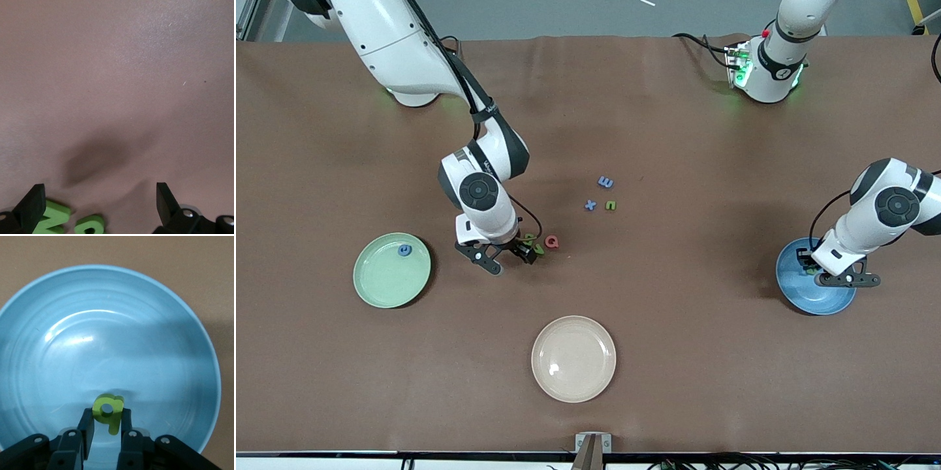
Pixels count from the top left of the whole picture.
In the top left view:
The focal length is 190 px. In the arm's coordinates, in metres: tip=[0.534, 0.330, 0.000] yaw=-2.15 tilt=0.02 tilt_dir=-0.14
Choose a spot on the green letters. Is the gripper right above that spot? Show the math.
Green letters: at (58, 215)
Spot straight below the gripper: (101, 183)
Gap right in the picture ≈ -0.037 m
Gap up in the picture ≈ -0.024 m
Picture right, in the arm's axes = (cos(yaw), sin(yaw)) = (cos(-2.15), sin(-2.15)) = (-0.547, -0.837)
Picture up, in the arm's axes = (-sin(yaw), cos(yaw)) = (0.837, -0.547)
Move = gap right · picture right + gap up · picture up = -0.037 · (-0.547, -0.837) + (-0.024) · (0.837, -0.547) = (0.000, 0.044) m
New position = tip + move = (0.534, 0.330) + (0.000, 0.044) = (0.534, 0.374) m
Distance to move = √(0.000² + 0.044²) = 0.044 m
Lined up (within 0.02 m)? 0.044 ≥ 0.02, so no
